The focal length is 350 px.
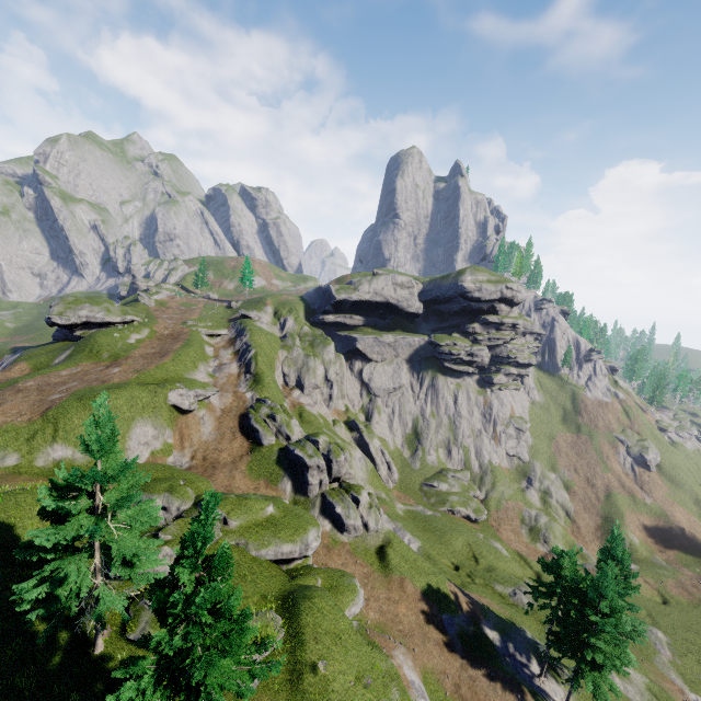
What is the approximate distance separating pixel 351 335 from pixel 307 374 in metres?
14.6

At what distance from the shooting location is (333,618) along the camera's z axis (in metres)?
20.2

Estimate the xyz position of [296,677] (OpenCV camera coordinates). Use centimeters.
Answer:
(-269, 1622, 1739)

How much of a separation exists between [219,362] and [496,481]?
55.7m

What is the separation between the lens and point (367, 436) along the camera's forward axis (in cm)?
6238

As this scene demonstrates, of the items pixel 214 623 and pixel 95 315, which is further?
pixel 95 315

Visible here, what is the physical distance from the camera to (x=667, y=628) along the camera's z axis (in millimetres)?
45188

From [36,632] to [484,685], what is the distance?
101 ft

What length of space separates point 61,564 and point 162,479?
15.0 meters

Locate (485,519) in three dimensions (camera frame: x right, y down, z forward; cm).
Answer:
(2366, 2960, 6131)

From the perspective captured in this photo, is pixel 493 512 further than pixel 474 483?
No

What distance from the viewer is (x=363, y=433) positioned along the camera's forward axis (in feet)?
204

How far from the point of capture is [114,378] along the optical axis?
141 ft

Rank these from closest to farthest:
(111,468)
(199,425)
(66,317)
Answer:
(111,468), (199,425), (66,317)

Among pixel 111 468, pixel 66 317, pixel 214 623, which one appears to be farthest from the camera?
pixel 66 317

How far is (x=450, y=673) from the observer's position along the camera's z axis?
2823 centimetres

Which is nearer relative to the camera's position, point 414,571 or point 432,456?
point 414,571

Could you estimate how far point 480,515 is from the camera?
59.1m

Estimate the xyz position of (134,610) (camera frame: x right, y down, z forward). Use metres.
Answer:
(-11.80, 14.19, 19.12)

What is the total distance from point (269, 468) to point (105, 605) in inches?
979

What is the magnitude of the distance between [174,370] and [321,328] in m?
36.4

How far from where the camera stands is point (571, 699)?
29.9 metres

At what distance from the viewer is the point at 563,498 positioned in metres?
68.0
